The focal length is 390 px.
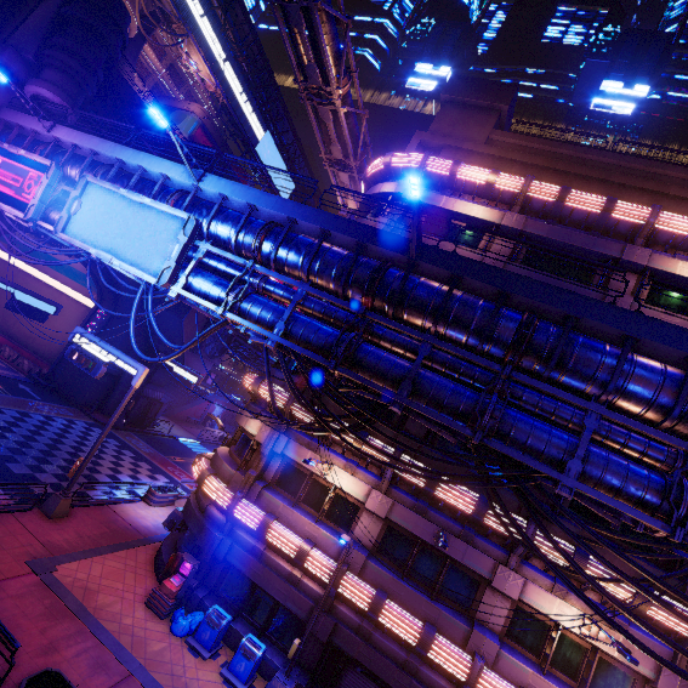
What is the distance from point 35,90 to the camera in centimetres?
2072

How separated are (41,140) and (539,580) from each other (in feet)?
105

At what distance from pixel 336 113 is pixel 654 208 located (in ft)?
52.7

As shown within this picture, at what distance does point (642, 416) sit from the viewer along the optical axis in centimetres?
1088

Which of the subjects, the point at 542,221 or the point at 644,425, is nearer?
the point at 644,425

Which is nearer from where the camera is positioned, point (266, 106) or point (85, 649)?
point (85, 649)

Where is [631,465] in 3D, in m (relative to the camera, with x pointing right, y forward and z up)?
(7.86, 10.80, -3.30)

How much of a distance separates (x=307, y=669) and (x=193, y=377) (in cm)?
2441

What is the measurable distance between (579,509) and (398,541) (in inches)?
267

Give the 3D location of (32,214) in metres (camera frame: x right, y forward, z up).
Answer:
(-14.59, 17.82, 6.09)

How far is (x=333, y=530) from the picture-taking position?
619 inches

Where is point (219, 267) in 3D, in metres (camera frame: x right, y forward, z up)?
(-5.45, 16.78, 3.35)

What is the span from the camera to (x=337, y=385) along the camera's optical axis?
1796 cm

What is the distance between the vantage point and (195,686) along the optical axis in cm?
1243

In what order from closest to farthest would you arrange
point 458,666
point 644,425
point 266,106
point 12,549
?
1. point 644,425
2. point 458,666
3. point 12,549
4. point 266,106

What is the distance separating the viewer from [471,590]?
47.3 feet

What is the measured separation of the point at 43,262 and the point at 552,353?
73.6ft

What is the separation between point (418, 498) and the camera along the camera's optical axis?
15.5 metres

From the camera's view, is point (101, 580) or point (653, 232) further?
point (653, 232)

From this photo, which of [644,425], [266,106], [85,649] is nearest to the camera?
[644,425]

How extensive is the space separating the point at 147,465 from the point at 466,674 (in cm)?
2506

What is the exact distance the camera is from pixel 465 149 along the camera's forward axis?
21.7 m

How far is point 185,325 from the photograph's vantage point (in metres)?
34.5
